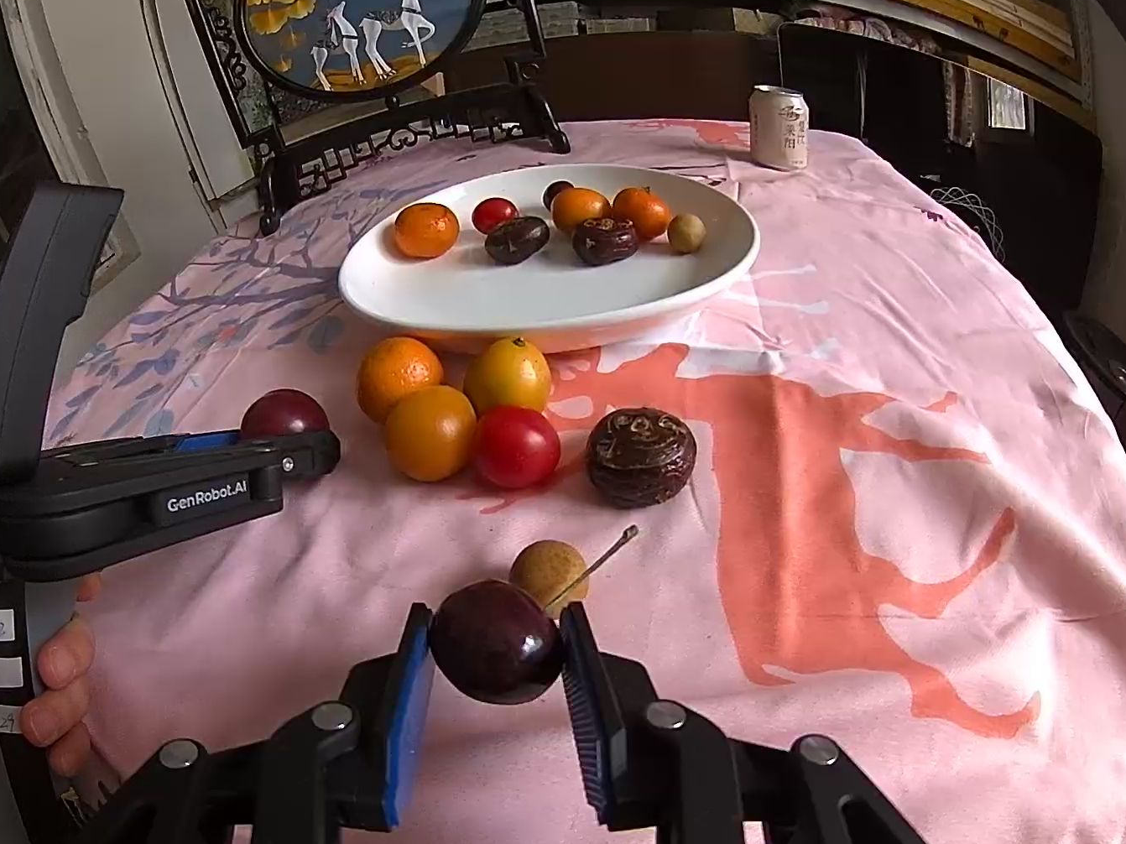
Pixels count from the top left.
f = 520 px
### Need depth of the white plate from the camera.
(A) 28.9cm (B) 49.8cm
(A)

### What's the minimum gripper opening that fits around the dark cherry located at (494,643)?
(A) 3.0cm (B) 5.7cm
(A)

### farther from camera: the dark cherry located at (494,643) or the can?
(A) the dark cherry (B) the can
(B)

